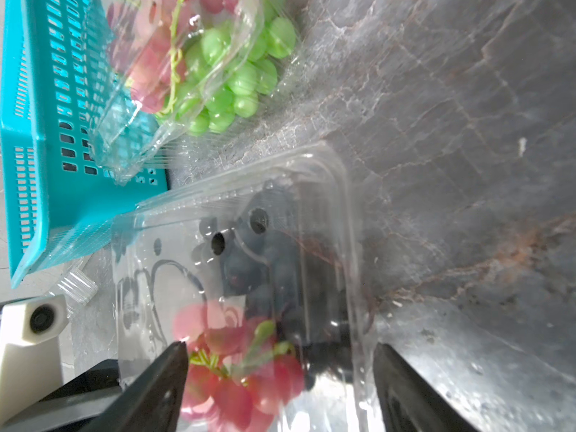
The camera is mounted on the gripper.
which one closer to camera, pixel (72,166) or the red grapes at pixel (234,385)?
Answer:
The red grapes at pixel (234,385)
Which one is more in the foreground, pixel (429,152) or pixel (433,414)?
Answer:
Pixel (433,414)
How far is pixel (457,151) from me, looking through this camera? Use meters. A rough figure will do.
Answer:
0.11 metres
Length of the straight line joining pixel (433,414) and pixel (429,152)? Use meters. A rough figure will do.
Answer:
0.09 metres
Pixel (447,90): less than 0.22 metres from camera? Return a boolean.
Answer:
True
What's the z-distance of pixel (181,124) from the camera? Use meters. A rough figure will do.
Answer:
0.15 metres
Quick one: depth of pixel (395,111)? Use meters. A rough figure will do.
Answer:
0.12 metres
